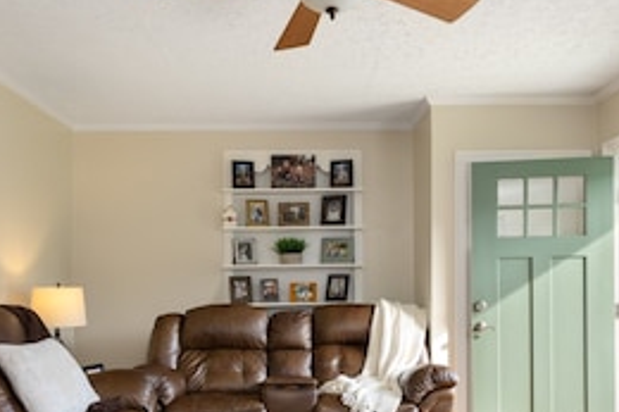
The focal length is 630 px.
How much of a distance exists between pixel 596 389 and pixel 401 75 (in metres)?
2.39

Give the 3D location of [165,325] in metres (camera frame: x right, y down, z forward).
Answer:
(-1.05, 0.88, 4.52)

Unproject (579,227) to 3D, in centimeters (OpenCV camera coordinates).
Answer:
(179, 16, 420)

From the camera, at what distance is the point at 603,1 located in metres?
3.06

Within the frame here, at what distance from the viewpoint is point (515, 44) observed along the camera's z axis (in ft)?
11.7

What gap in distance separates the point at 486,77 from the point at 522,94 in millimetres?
506

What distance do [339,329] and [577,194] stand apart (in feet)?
6.08

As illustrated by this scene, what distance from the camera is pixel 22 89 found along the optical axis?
14.0 ft

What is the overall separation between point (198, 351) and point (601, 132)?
3.21 metres

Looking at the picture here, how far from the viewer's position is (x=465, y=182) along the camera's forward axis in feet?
14.7

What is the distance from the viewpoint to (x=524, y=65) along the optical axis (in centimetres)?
390

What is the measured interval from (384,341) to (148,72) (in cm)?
231

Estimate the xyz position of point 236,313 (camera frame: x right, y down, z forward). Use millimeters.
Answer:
(-536, 806, 4569)

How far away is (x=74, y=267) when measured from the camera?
506 centimetres

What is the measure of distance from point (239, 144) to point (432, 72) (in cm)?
182

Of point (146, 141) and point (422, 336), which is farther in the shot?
point (146, 141)

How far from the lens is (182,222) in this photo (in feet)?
16.8

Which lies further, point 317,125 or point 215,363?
point 317,125

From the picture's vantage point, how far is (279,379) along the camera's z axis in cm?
415

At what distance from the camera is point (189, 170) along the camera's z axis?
16.9 feet
